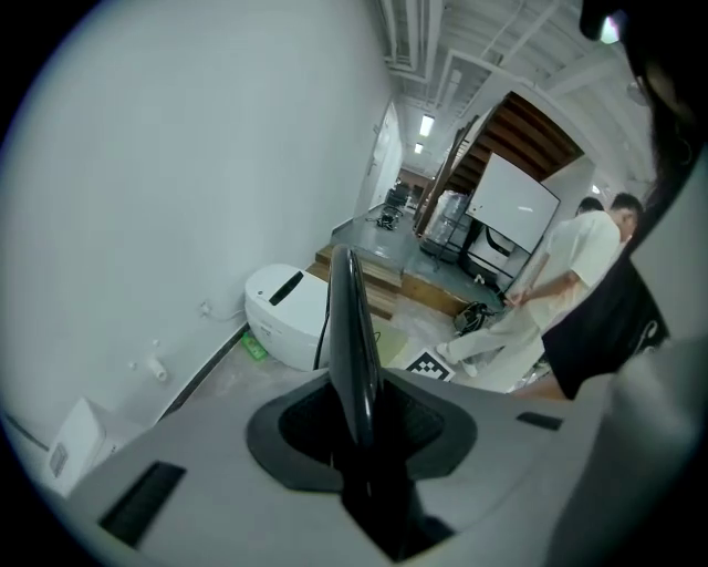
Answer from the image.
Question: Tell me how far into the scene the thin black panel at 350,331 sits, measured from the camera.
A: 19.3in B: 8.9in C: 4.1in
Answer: C: 4.1in

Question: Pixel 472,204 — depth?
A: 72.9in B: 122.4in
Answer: A: 72.9in

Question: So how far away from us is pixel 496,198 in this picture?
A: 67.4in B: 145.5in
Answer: A: 67.4in

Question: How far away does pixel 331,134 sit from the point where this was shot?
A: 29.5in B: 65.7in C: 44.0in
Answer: C: 44.0in

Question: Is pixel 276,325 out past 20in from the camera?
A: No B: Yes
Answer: B: Yes

